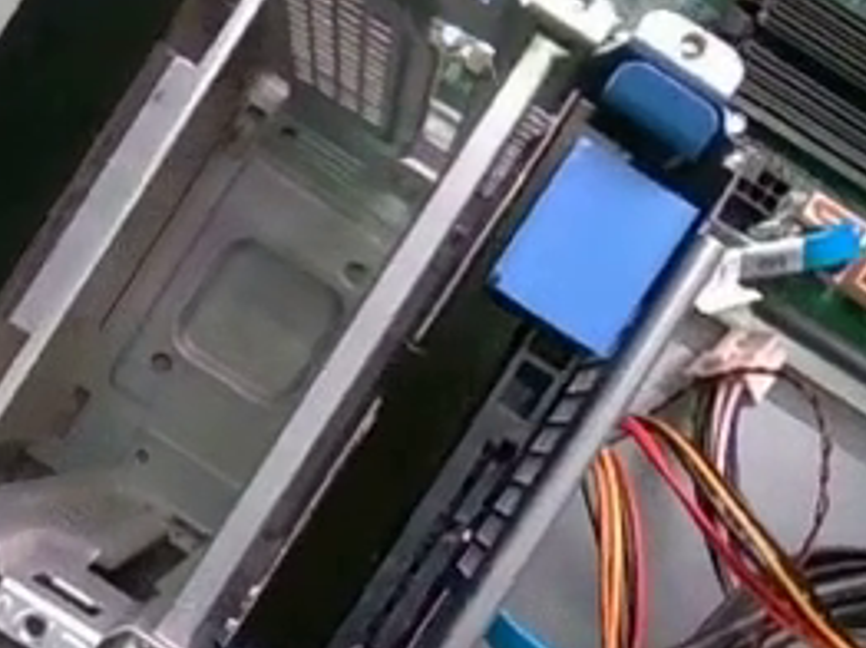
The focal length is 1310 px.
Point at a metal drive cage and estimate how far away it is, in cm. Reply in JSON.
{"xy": [216, 292], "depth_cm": 34.9}
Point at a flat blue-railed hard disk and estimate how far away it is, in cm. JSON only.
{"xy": [428, 504], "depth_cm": 19.9}
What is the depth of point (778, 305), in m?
0.338
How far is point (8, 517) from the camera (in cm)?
21.8
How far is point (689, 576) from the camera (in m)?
0.342
